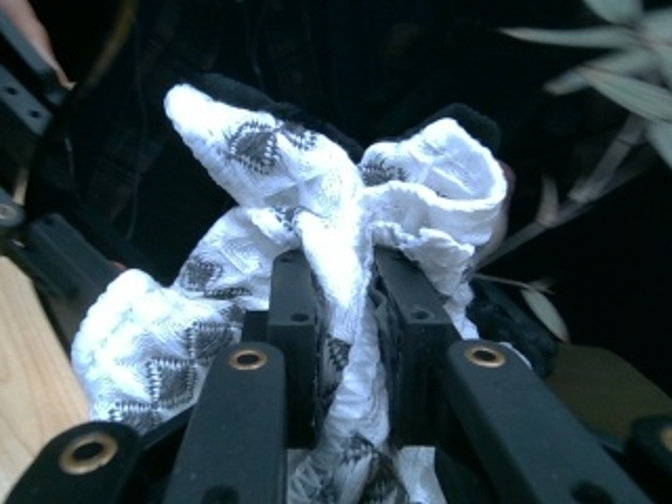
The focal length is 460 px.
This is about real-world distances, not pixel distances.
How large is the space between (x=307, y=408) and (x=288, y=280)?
2.3cm

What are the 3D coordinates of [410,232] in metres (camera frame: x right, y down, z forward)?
(0.015, -0.004, 0.095)

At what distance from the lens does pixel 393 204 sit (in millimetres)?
94

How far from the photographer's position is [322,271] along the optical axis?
0.089m

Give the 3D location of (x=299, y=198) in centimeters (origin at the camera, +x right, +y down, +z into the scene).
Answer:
(-0.8, -1.1, 9.3)

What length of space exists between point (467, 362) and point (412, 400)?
15 millimetres

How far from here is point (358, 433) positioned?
0.082 metres

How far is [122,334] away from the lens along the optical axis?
0.294ft

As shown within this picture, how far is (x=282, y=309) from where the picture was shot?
7.7 cm

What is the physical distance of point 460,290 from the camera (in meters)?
0.103

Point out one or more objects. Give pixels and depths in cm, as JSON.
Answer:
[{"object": "cloth", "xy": [320, 229], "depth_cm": 9.2}]

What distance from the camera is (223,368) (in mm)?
66

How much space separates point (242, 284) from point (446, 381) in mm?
48

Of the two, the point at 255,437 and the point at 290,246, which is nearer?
the point at 255,437

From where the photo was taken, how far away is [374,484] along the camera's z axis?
0.277ft

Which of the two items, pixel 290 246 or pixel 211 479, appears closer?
pixel 211 479

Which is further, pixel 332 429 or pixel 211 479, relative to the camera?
pixel 332 429

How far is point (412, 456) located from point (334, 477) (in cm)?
1.5
